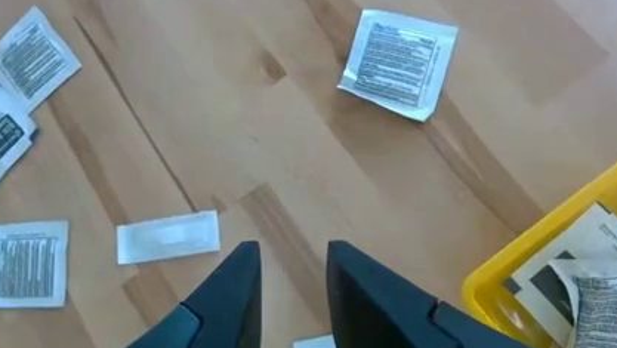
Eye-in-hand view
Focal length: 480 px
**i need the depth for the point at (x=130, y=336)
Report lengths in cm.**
25

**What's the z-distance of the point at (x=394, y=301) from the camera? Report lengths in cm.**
8

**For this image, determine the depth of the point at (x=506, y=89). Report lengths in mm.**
257

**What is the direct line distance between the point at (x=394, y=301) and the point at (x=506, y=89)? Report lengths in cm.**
21

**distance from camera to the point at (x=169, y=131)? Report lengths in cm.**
28

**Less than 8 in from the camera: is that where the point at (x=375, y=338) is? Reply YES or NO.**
YES

